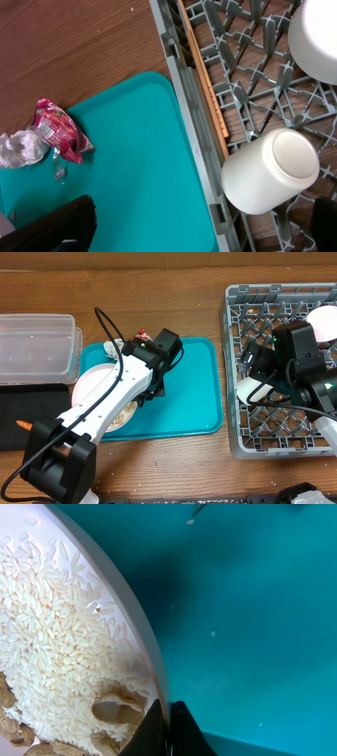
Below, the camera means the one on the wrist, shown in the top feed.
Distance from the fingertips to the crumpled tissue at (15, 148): 43 centimeters.
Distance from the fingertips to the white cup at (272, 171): 11 centimeters.
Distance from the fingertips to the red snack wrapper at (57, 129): 37 centimeters.
